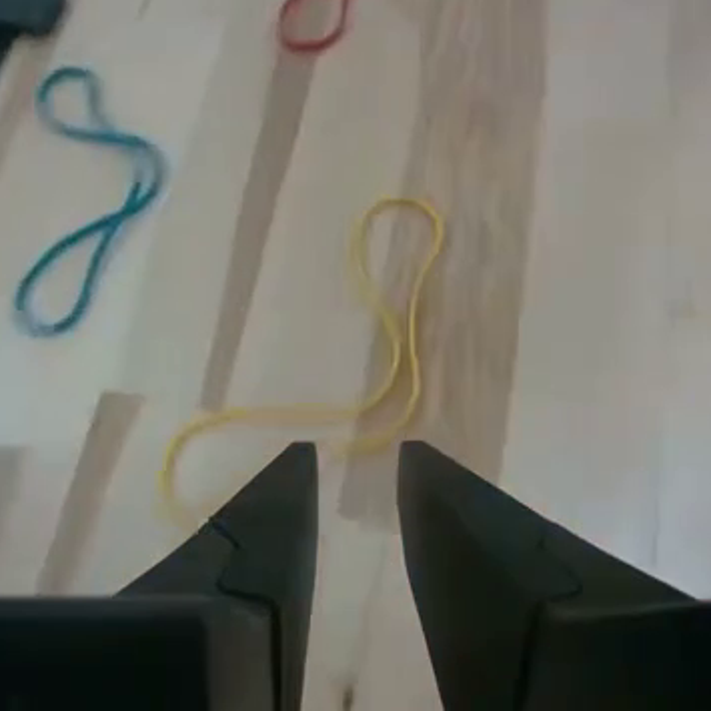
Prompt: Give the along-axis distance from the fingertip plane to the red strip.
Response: 8.1 in

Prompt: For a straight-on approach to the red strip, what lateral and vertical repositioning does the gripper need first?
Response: left 0.4 in and up 3.2 in

